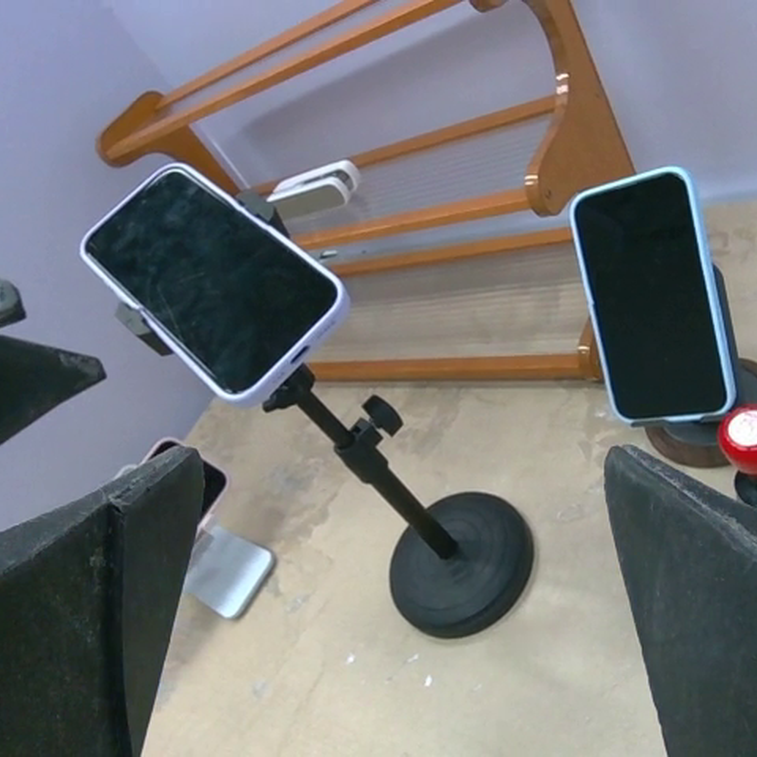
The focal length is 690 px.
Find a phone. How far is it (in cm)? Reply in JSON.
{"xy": [232, 292], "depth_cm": 32.4}
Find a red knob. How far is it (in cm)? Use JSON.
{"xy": [753, 432], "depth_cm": 36.7}
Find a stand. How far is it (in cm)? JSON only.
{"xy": [459, 568], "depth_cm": 48.0}
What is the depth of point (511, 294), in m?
0.684
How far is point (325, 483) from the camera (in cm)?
64.8
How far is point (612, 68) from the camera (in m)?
0.581
